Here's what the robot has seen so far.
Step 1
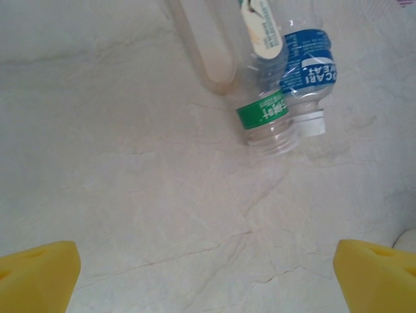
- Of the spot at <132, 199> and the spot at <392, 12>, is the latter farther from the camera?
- Yep
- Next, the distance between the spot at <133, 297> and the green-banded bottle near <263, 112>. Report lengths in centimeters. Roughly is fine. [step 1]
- About 16 cm
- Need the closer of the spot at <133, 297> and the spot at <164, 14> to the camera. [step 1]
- The spot at <133, 297>
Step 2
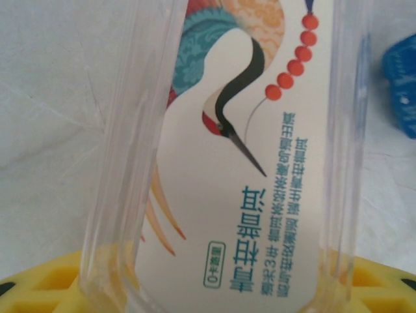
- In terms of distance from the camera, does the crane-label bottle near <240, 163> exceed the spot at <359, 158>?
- Nope
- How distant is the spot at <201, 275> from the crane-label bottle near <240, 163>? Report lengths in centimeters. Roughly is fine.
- About 3 cm
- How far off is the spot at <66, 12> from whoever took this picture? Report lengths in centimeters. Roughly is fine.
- About 11 cm
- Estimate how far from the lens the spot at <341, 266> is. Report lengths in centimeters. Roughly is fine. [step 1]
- About 9 cm
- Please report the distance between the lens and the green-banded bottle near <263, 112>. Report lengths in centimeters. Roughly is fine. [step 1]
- About 19 cm
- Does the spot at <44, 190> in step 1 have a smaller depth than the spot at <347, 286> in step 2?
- Nope
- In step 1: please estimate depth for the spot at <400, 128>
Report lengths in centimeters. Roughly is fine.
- About 43 cm
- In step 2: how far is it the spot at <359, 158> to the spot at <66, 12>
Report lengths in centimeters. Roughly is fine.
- About 16 cm
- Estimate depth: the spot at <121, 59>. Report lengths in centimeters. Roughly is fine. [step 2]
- About 11 cm
